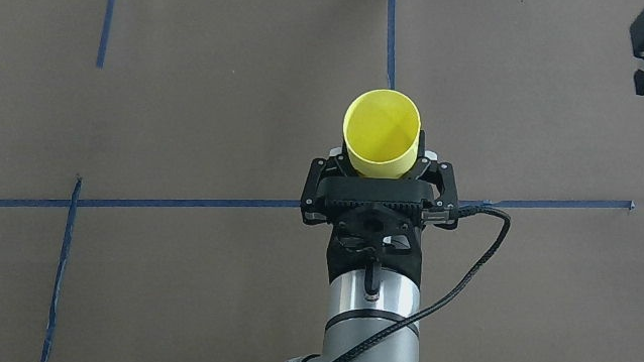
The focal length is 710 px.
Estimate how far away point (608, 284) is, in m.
0.86
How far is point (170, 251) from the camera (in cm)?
87.1
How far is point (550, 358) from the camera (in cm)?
82.8
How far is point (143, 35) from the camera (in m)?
0.98
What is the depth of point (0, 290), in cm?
85.3
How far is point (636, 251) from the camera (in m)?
0.88
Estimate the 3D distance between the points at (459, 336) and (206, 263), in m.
0.32
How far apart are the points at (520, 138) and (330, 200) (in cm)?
47.8
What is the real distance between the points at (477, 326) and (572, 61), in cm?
41.2
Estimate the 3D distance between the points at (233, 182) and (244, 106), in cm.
11.6
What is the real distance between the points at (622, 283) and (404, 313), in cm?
41.5
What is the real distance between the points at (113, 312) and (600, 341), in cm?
58.0
